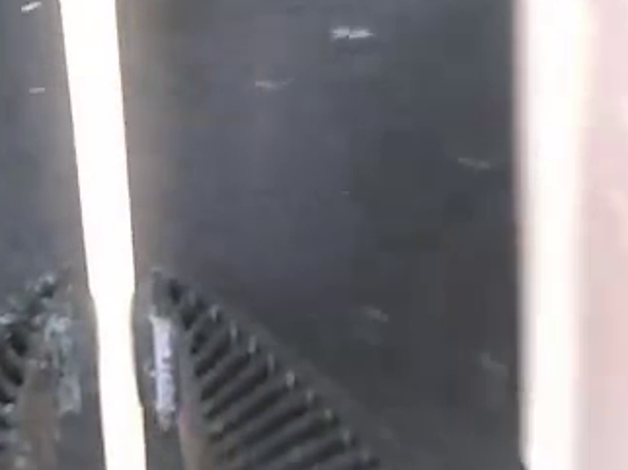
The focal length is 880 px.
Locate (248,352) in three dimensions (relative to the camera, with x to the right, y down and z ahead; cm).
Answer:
(-0.8, 1.4, 11.1)

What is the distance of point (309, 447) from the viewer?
96 millimetres

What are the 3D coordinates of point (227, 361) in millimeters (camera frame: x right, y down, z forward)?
(-11, 16, 110)

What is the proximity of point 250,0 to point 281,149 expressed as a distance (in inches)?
1.01

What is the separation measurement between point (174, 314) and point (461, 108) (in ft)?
0.208

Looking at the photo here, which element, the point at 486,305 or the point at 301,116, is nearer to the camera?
the point at 301,116

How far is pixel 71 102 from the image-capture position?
13.4 cm

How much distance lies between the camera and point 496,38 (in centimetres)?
14.9

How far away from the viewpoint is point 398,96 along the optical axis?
0.488ft

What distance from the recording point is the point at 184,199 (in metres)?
0.147

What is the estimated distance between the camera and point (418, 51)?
14.6cm

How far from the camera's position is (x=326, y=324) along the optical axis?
166 mm

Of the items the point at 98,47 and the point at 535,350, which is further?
the point at 535,350

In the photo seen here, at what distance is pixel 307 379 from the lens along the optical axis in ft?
0.346

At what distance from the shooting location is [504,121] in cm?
15.6

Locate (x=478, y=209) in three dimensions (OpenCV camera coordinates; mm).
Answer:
(29, -5, 163)

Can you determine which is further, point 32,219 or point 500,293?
point 500,293

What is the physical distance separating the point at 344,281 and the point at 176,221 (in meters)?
0.034

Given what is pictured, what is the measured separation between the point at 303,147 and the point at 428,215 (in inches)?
1.07

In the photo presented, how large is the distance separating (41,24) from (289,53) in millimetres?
39

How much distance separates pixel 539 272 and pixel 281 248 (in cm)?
4.7
